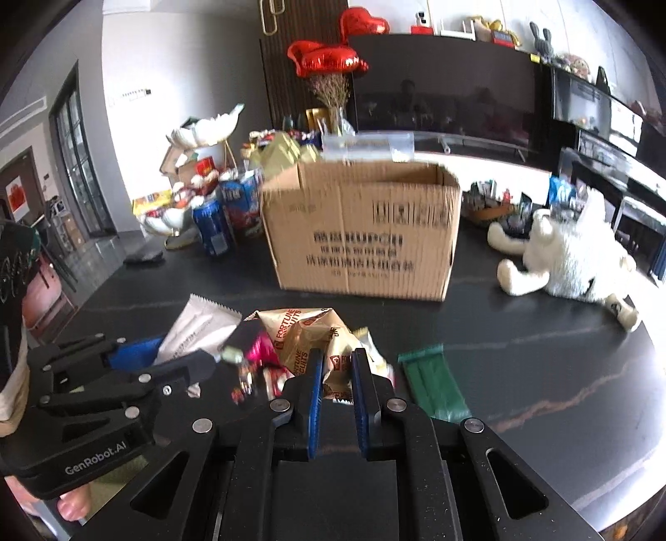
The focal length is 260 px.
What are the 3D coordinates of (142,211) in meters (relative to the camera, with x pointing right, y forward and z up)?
(-0.476, 0.475, 0.184)

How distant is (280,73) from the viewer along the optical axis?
1.342 m

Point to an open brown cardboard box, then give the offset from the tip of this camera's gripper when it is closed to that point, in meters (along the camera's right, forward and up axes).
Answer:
(362,233), offset (0.027, 0.153, 0.096)

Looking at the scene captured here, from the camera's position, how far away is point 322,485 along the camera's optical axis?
17.2 cm

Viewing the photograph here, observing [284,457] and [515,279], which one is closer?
[284,457]

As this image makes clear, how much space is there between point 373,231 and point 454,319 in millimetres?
151

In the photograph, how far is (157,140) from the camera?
1.638 m

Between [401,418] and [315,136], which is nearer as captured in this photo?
[401,418]

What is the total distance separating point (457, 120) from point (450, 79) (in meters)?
0.280

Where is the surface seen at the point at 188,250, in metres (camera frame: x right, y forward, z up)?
(-0.346, 0.521, 0.085)

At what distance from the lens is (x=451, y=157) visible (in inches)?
45.65

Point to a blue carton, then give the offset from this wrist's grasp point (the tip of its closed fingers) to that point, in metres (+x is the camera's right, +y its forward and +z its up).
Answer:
(243, 204), offset (-0.187, 0.337, 0.199)

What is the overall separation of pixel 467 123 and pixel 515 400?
1651 millimetres

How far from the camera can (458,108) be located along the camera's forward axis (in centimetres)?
117.0

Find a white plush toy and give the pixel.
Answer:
(570, 254)

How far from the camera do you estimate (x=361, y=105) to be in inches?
52.61

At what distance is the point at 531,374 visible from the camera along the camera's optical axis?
21.8cm

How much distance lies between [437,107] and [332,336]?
169.0 cm

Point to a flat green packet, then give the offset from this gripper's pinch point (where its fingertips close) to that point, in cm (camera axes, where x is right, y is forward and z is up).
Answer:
(433, 385), offset (9.3, 9.6, -6.0)

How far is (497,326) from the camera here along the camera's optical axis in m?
0.280
